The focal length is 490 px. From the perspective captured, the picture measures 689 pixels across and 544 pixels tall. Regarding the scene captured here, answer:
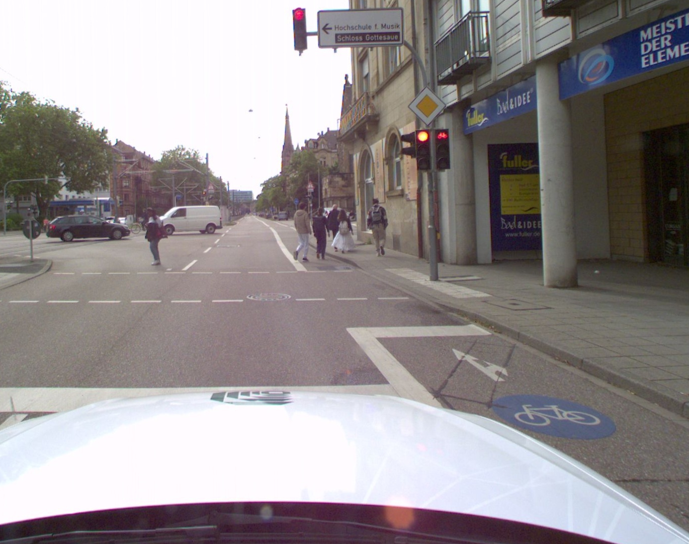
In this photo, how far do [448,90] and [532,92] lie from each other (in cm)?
323

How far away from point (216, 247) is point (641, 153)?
15020 mm

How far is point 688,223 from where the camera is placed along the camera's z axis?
12080mm

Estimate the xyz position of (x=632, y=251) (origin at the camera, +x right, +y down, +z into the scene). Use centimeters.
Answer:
(650, -58, 1310)

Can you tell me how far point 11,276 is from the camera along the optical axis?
1013 centimetres

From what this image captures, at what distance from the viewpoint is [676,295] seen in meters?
8.42

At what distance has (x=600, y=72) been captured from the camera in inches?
315

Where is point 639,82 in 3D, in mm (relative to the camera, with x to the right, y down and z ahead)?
(6487, -4302, 12196)

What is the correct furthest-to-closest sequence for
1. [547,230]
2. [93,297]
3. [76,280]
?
1. [76,280]
2. [547,230]
3. [93,297]

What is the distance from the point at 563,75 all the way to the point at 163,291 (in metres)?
7.90

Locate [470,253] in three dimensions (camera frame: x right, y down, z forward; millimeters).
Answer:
(2929, -515, 12950)

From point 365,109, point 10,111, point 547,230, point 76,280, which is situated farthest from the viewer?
point 10,111

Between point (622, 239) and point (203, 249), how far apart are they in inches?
547

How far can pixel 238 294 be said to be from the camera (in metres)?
8.65

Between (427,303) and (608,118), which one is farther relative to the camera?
(608,118)

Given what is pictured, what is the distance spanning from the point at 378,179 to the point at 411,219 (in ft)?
12.0

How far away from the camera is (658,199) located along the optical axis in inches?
499

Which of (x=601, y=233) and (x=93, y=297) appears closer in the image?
(x=93, y=297)

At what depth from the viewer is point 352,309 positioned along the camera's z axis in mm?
7593

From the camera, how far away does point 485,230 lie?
13148 millimetres

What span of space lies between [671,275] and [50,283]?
1210 cm

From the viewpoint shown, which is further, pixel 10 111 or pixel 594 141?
pixel 10 111

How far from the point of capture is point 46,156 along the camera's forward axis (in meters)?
58.6
